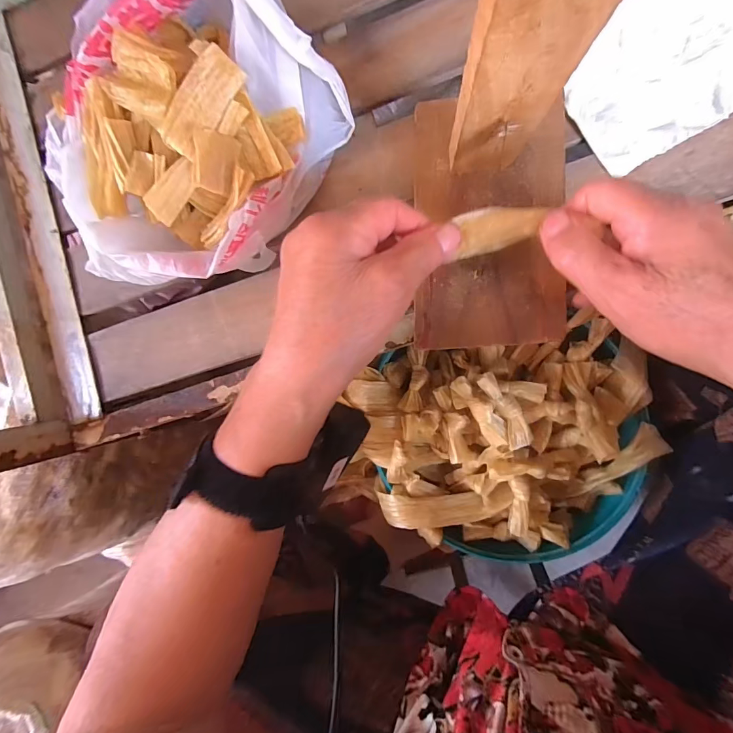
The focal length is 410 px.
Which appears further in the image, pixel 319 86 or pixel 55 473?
pixel 55 473

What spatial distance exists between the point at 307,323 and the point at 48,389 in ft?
0.988

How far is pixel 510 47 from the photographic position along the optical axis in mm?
132

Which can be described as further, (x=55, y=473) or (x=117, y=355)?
(x=55, y=473)

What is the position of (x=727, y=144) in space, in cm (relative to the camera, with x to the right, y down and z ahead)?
(23.8, -14.6, 24.5)

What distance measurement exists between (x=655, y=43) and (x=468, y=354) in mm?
274

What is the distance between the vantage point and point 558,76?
152 millimetres

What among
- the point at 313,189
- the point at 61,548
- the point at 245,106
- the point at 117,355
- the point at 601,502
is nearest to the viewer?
the point at 245,106

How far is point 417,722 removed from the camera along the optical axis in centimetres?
33.0

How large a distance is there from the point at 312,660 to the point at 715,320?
37.4 cm

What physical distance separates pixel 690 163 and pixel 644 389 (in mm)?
182

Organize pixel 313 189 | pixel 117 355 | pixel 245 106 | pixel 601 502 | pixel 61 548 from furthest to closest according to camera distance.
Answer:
pixel 61 548
pixel 601 502
pixel 117 355
pixel 313 189
pixel 245 106

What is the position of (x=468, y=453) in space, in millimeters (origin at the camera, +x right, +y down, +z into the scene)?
(100, 82, 389)

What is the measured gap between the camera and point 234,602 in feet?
0.676

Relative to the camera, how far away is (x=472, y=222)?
0.214 metres

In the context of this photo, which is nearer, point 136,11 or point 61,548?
point 136,11

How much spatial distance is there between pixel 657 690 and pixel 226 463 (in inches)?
13.08

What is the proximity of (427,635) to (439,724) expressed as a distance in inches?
2.88

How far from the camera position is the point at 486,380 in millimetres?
359

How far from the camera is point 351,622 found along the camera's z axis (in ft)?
1.237

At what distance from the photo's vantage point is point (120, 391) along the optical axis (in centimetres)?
35.0

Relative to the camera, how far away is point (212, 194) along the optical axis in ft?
0.906

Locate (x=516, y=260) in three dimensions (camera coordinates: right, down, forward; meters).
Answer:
(0.102, -0.073, 0.266)
